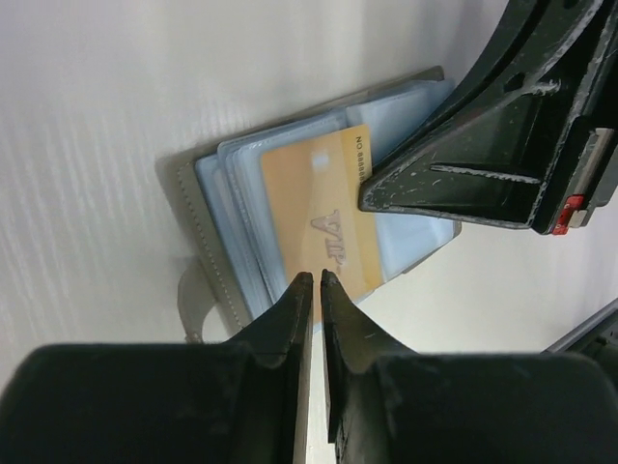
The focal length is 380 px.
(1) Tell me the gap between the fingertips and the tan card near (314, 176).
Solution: Looks like 0.046 metres.
